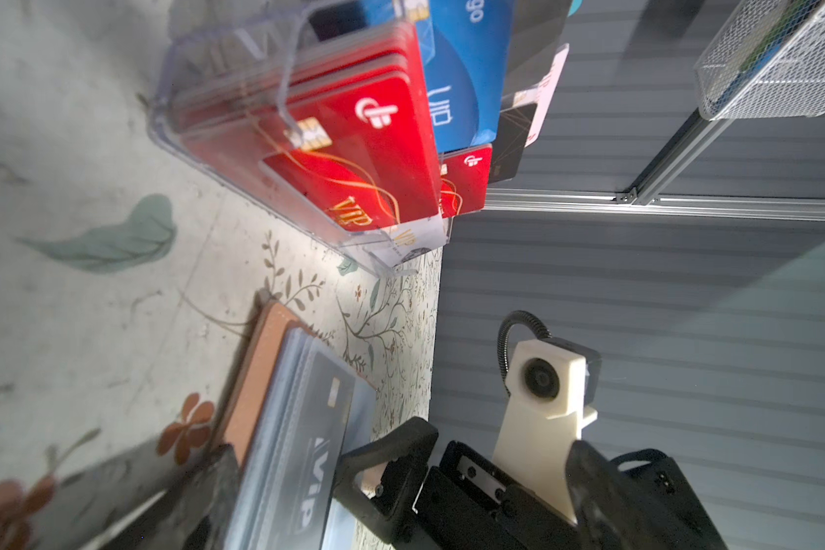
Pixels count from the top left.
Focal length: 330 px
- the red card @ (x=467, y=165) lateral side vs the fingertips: right
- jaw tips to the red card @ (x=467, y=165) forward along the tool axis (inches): 5
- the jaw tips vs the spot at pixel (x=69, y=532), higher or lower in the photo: higher
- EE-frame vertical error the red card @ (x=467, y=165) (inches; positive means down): -2
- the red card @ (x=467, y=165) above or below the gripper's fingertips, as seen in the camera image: above
